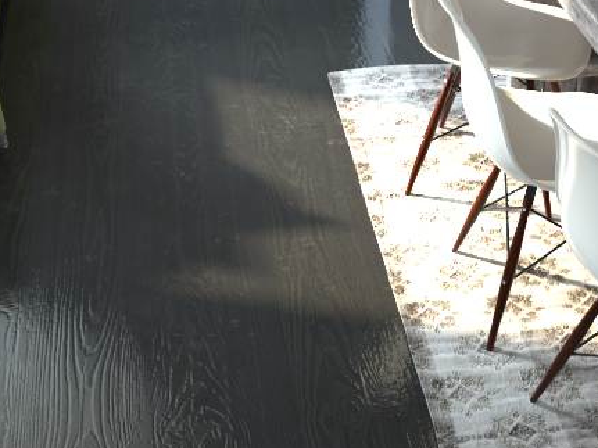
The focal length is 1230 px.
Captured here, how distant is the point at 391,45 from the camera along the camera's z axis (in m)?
4.12

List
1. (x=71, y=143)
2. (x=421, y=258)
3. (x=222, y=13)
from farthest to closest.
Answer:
(x=222, y=13)
(x=71, y=143)
(x=421, y=258)

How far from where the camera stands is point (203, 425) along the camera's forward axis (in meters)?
2.63

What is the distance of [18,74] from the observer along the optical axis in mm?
4003

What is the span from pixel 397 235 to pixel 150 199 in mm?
690

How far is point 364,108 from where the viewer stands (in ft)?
12.3

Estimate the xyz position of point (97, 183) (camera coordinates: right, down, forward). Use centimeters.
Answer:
(-56, -11, 344)

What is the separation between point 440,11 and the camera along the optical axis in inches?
129

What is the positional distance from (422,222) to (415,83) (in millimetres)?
772

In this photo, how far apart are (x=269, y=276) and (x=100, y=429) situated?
63 cm

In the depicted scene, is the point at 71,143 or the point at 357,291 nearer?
the point at 357,291

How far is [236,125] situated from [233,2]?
2.99 feet

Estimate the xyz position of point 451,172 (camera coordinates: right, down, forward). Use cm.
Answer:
(43, -14, 343)

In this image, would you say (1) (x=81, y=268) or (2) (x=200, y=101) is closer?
(1) (x=81, y=268)

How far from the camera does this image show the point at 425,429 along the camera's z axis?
260cm

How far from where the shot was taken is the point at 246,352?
2824 mm

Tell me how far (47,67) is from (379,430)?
6.52ft

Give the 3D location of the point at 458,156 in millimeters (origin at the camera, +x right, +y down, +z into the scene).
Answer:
(456, -195, 3498)

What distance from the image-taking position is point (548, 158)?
272 centimetres

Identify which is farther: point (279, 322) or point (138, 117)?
point (138, 117)

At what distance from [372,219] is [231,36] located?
123cm

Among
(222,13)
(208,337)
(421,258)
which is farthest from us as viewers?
(222,13)

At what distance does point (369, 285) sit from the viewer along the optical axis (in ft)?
9.91
